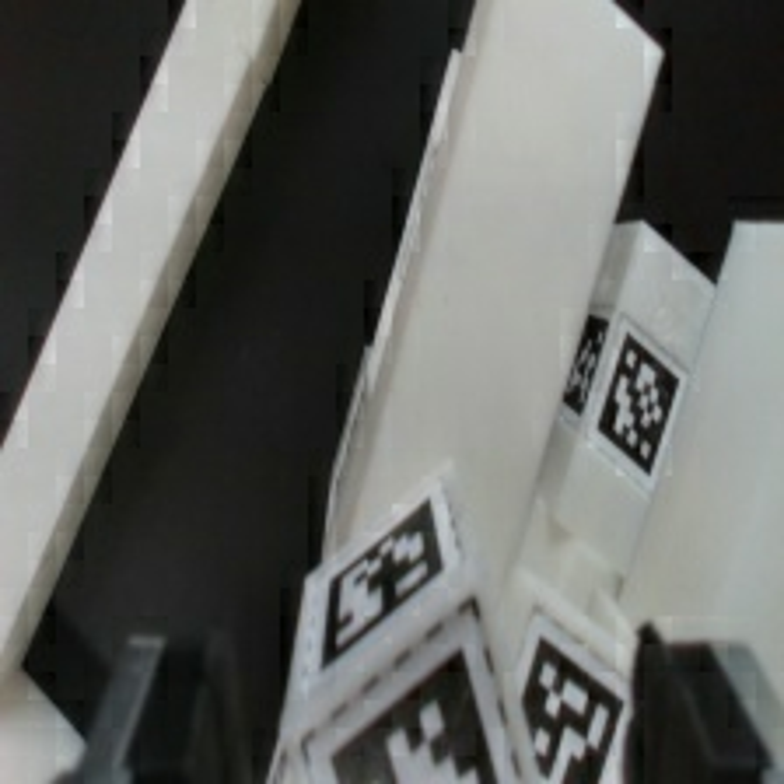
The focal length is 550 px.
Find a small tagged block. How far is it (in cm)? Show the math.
Position in the image: (435, 715)
Opposite edges: (318, 731), (496, 692)
Apparent span = √((496 - 318)² + (731 - 692)²) = 182 px
Real span ≈ 2.5 cm
Distance from the camera = focal length · real span / apparent span = 550 · 2.5 / 182 = 7.6 cm
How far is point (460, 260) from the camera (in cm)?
10.4
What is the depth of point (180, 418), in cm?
20.2
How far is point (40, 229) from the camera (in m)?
0.193
